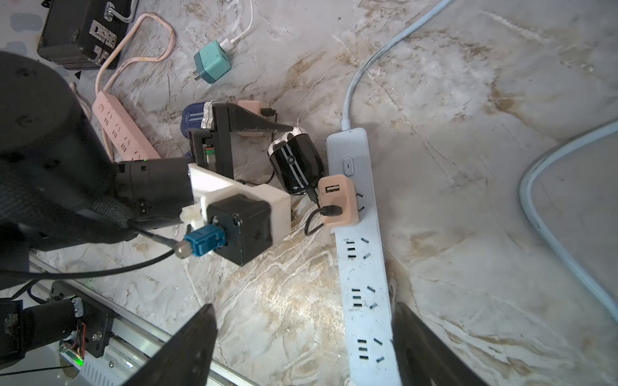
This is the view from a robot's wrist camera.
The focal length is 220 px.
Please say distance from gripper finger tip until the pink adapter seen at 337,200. 0.097 m
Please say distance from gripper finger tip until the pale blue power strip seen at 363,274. 0.126 m
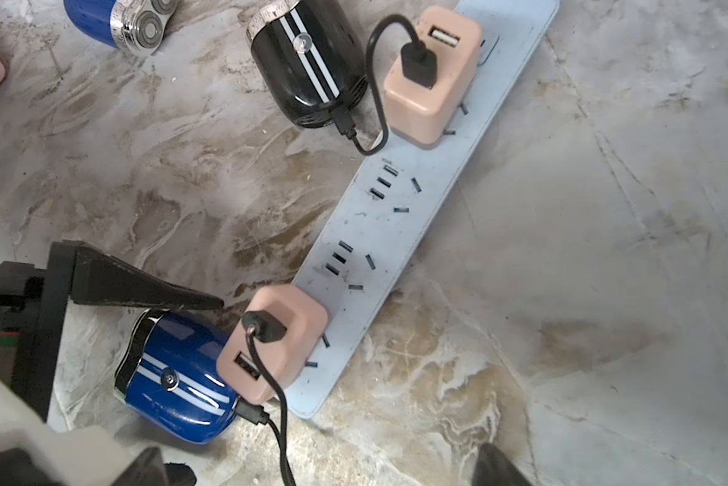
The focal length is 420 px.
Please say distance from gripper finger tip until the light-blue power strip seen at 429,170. 0.142 m
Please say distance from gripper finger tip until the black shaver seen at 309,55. 0.185 m
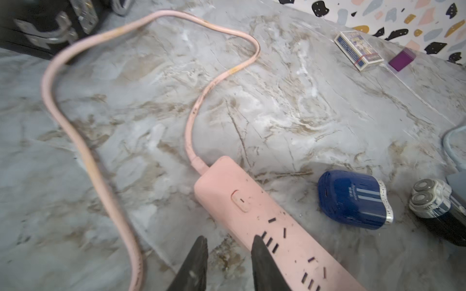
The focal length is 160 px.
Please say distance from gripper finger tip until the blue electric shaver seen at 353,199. 0.138 m
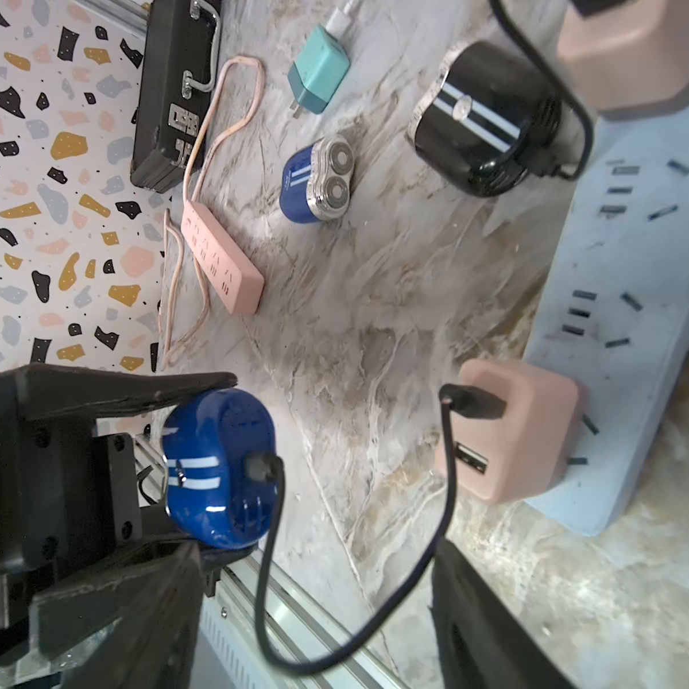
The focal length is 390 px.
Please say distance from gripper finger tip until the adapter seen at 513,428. 0.066 m
